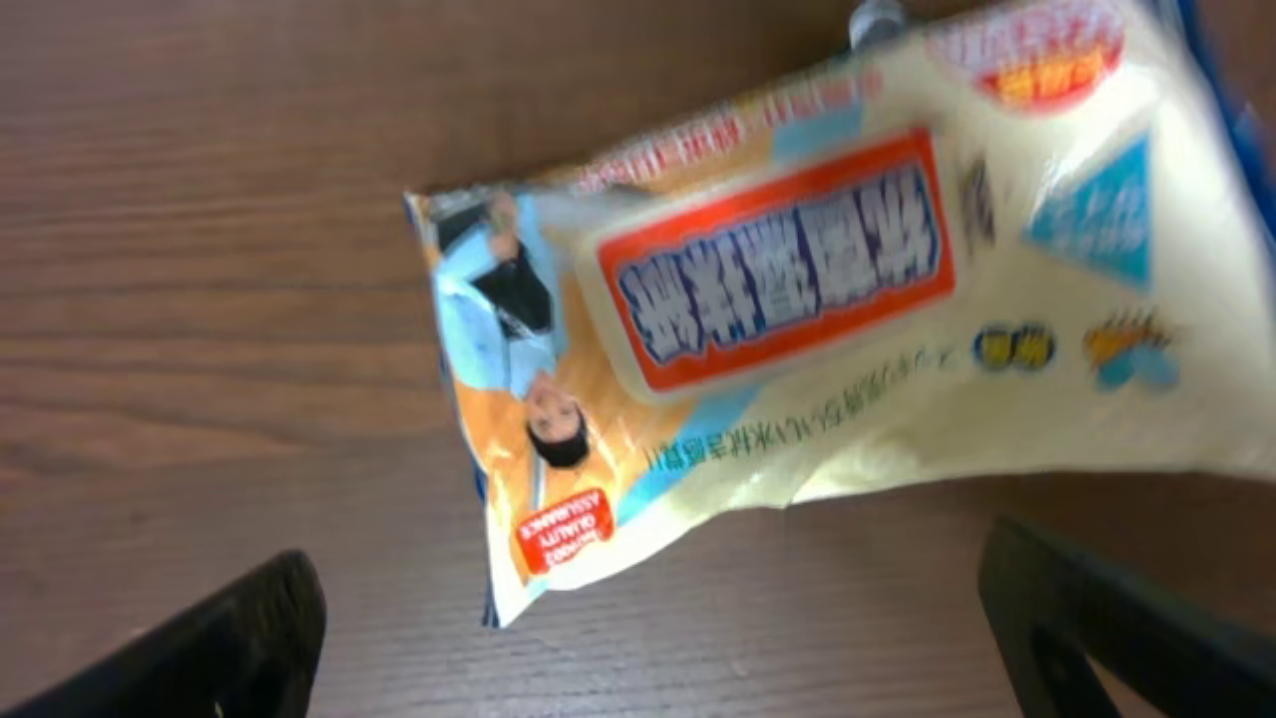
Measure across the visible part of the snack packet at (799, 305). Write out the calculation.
Real size ≈ 19.7 cm
Endpoints: (449, 374), (1259, 216)
Size in pixels = √((1259 - 449)² + (374 - 216)²) = 825 px
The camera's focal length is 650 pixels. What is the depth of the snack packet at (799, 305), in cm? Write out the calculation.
Distance = focal length × real size / size in pixels = 650 × 19.7 / 825 = 15.5 cm
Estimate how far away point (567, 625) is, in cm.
20.0
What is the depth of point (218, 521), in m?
0.21
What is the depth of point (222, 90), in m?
0.23
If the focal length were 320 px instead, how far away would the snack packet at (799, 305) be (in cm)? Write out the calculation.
Distance = focal length × real size / size in pixels = 320 × 19.7 / 825 = 7.6 cm
